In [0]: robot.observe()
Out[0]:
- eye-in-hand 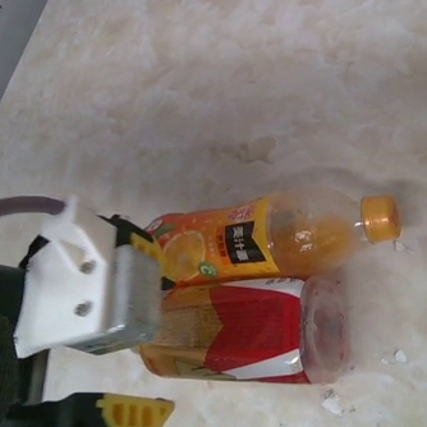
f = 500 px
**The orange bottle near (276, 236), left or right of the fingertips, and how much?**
Right 13 millimeters

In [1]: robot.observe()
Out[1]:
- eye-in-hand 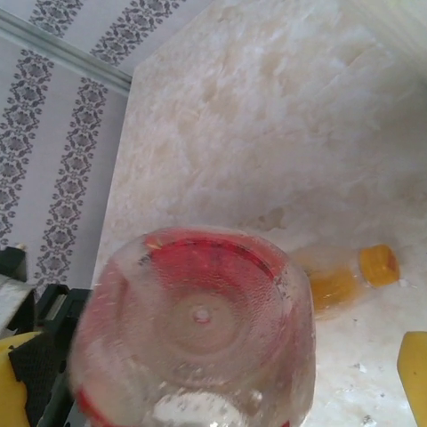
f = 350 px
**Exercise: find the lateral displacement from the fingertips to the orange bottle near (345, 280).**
Right 105 millimeters

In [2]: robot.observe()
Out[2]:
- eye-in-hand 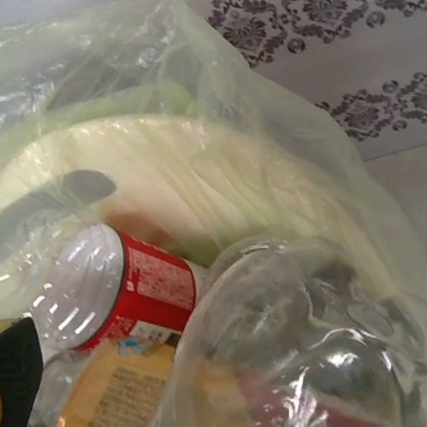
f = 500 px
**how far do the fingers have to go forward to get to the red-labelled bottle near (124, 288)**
103 millimeters

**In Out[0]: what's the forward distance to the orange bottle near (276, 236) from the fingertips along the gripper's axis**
216 millimeters

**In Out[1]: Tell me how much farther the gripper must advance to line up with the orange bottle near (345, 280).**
180 millimeters

